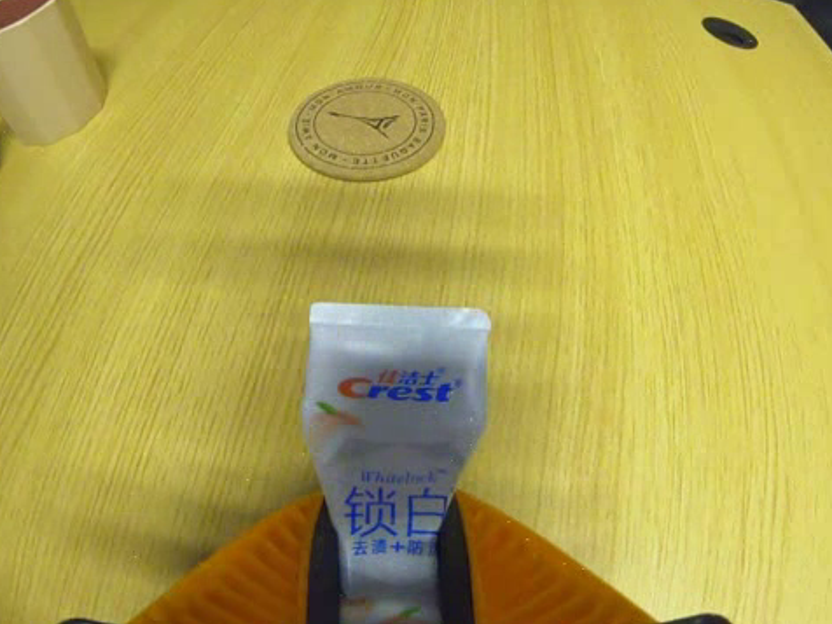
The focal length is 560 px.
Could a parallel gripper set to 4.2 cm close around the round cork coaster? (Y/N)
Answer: N
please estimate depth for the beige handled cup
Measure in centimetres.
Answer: 28.3 cm
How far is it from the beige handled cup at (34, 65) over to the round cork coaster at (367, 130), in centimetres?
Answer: 21.5 cm
